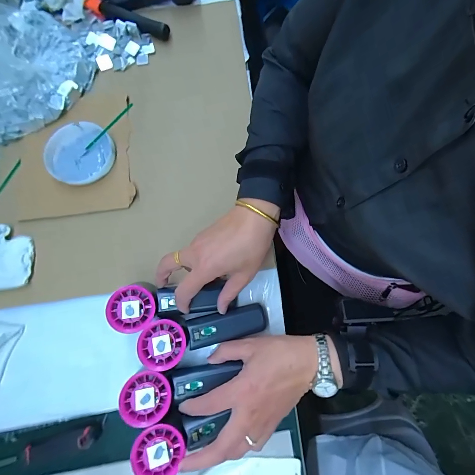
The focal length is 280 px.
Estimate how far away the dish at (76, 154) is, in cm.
43.6
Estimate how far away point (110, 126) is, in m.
0.432
